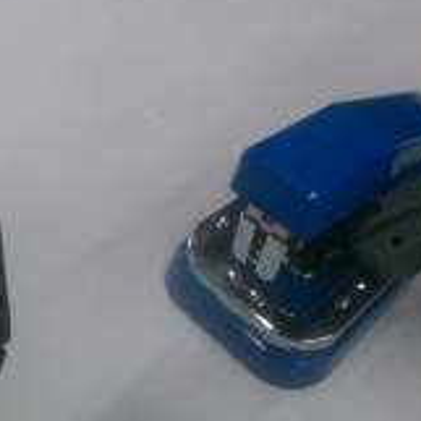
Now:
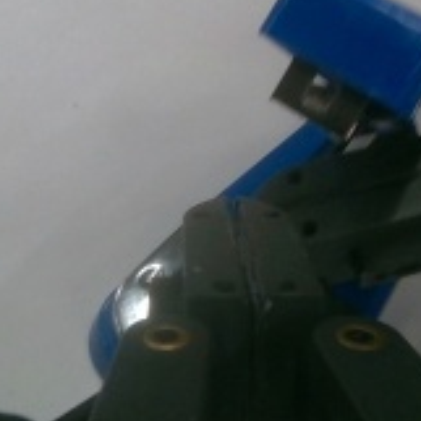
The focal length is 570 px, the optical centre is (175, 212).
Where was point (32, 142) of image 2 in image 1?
[127, 140]
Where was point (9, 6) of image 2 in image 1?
[113, 46]
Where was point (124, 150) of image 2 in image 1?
[199, 150]
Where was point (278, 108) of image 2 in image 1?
hidden
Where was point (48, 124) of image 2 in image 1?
[140, 128]
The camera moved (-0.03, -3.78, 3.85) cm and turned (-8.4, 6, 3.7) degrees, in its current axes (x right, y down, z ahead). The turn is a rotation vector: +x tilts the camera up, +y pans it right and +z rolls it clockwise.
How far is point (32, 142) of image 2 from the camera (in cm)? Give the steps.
In image 1: (127, 140)
Lens distortion: small
Corrected for the turn = (127, 140) rotated by (8.4, -6, -3.7) degrees = (56, 56)
Shift in y = 56 - 142 = -86 px
Pixels from centre = 56 - 212 = -156 px
Depth = (focal length * move down - pixels from centre * move ahead) / shift = (570 * (-3.78) - (-156) * 3.85) / (-86) = (-2154.6 - (-600.6)) / (-86) = -1554 / (-86) = 18.1 cm
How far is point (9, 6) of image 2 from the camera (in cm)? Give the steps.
In image 1: (113, 46)
Lens distortion: small
Corrected for the turn = (113, 46) rotated by (8.4, -6, -3.7) degrees = (32, -47)
Shift in y = -47 - 6 = -53 px
Pixels from centre = -47 - 212 = -259 px
Depth = (focal length * move down - pixels from centre * move ahead) / shift = (570 * (-3.78) - (-259) * 3.85) / (-53) = (-2154.6 - (-997.15)) / (-53) = -1157.45 / (-53) = 21.8 cm
